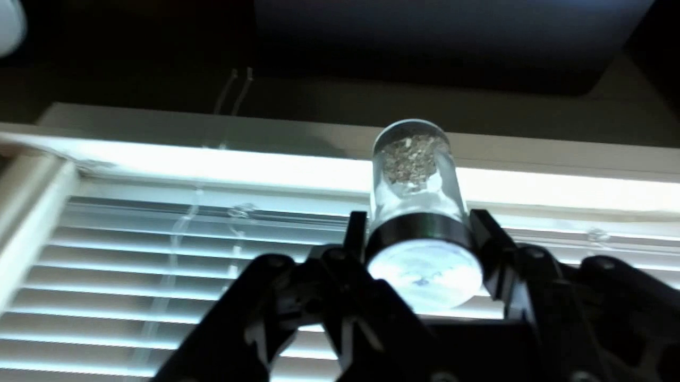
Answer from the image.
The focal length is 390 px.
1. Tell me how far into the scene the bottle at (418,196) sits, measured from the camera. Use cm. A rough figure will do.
About 15 cm
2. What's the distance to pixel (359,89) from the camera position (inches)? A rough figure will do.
About 22 in
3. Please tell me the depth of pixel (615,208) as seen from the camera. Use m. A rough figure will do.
About 0.46 m
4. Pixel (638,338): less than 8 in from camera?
Yes
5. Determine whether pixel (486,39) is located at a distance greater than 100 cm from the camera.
No
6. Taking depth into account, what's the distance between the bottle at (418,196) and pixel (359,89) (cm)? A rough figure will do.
About 43 cm
